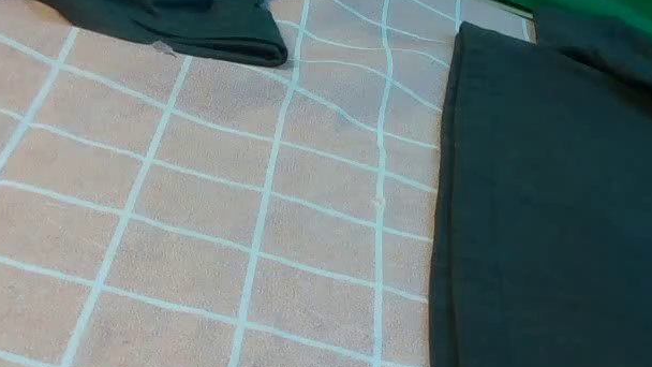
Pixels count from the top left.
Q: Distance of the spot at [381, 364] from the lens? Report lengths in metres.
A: Somewhere near 0.325 metres.
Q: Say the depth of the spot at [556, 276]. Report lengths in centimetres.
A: Its depth is about 40.2 centimetres.
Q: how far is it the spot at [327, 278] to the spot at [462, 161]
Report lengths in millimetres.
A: Estimated: 128 millimetres.
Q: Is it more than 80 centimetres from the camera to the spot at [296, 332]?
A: No
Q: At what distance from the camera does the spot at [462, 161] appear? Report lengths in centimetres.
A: 45.6 centimetres, roughly.
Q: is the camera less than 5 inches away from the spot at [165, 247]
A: No
